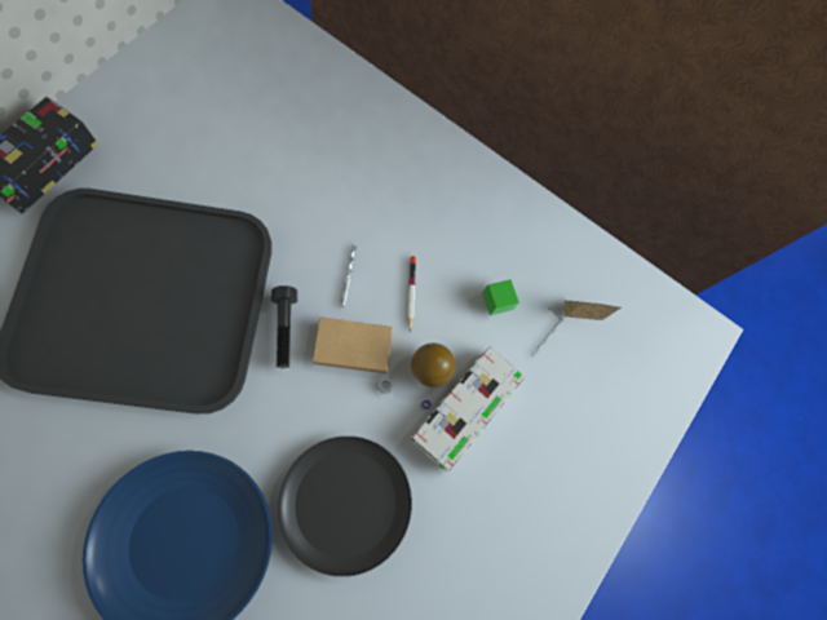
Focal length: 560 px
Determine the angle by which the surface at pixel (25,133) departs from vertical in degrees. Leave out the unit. 90
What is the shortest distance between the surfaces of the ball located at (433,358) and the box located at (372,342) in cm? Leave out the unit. 2.6
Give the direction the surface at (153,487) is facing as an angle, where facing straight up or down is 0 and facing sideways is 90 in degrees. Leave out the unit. 24
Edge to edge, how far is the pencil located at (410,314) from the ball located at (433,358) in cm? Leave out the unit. 2.8
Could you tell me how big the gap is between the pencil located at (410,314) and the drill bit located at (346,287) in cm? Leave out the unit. 6.6
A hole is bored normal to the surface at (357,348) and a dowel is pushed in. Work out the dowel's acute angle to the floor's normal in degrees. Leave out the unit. 0
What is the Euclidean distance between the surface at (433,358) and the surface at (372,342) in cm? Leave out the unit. 7.7
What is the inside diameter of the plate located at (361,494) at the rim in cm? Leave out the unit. 13.8
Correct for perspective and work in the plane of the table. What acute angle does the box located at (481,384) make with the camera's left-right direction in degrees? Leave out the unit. 49
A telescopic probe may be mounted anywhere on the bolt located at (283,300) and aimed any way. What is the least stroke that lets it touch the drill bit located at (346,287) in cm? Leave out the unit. 4.9
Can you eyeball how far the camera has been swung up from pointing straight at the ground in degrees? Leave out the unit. 18
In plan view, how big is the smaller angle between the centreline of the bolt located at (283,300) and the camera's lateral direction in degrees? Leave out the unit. 87
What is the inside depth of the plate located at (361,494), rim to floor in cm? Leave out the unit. 1.1
